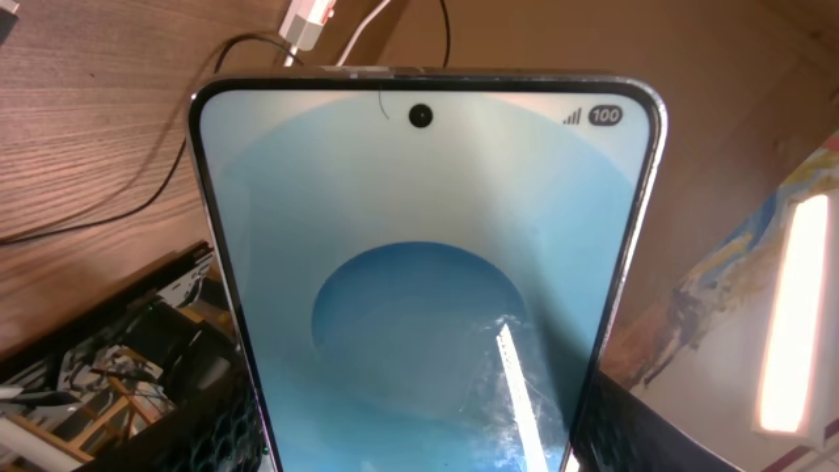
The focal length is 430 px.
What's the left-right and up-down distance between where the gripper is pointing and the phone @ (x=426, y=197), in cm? right by 0, up by 5
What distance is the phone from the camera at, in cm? 7
